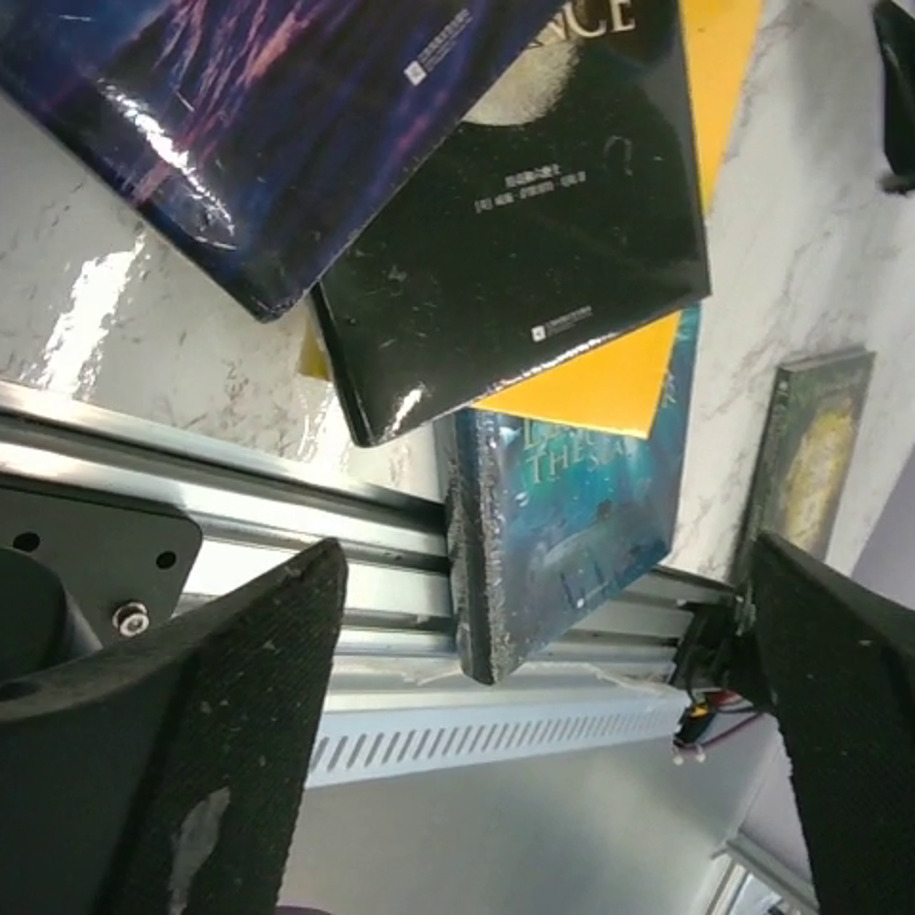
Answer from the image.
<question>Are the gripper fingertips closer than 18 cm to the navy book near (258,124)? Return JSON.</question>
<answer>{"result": true}</answer>
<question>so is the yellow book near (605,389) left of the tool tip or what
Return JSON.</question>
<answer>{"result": false}</answer>
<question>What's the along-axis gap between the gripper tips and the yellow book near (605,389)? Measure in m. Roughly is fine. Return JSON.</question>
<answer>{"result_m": 0.13}</answer>
